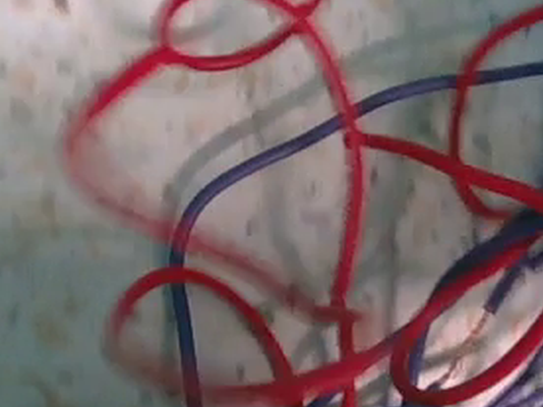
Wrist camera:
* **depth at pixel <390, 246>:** 4.3 in
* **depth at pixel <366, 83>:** 4.2 in
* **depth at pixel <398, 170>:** 4.3 in
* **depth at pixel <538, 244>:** 4.6 in
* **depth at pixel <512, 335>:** 4.5 in
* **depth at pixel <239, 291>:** 3.9 in
